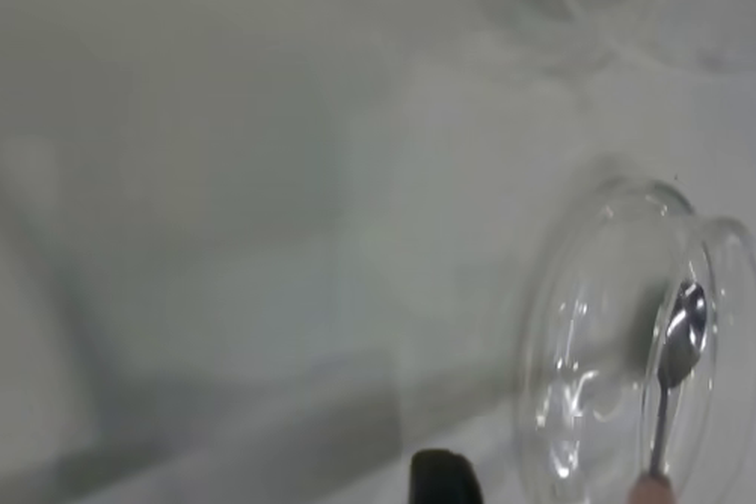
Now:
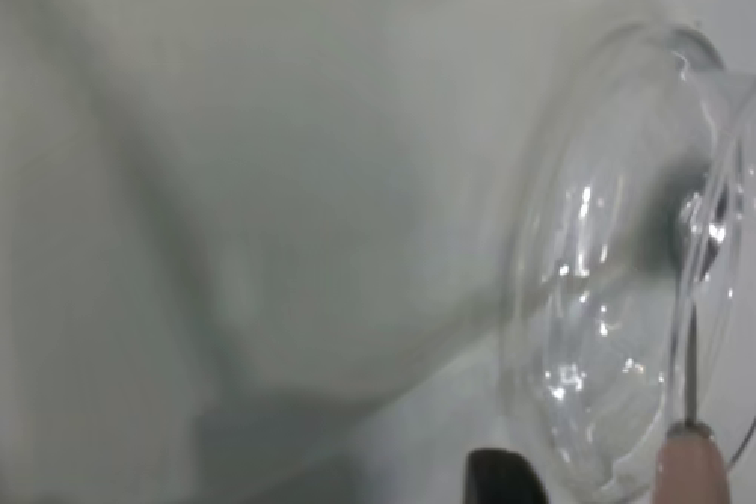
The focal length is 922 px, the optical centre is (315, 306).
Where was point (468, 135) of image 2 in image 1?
[489, 254]
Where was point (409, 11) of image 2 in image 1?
[448, 170]
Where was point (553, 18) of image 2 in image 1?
[552, 174]
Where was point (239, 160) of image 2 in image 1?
[335, 265]
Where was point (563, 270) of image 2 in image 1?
[561, 359]
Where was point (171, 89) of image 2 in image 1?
[298, 219]
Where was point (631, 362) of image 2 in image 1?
[624, 442]
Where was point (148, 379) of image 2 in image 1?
[273, 402]
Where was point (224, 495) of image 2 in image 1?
[314, 491]
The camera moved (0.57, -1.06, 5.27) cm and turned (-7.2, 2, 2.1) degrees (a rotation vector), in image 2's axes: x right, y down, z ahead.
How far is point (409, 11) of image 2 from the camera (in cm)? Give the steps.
Same point in image 1: (448, 170)
Lens distortion: small
With the camera's turn undone = (448, 170) rotated by (7.2, -2, -2.1) degrees = (411, 45)
Parallax in y = 45 - 11 = 34 px
Pixels from centre = 45 - 306 = -261 px
Depth = (focal length × move down - pixels from centre × move ahead) / parallax = (922 × (-1.06) - (-261) × 5.27) / 34 = (-977.32 - (-1375.47)) / 34 = 398.15 / 34 = 11.7 cm
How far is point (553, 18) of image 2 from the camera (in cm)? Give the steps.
Same point in image 1: (552, 174)
Lens distortion: small
With the camera's turn undone = (552, 174) rotated by (7.2, -2, -2.1) degrees = (517, 46)
Parallax in x = 517 - 553 = -36 px
Pixels from centre = 517 - 315 = 202 px
Depth = (focal length × move right - pixels from centre × move ahead) / parallax = (922 × 0.57 - 202 × 5.27) / (-36) = (525.54 - 1064.54) / (-36) = -539 / (-36) = 15.0 cm
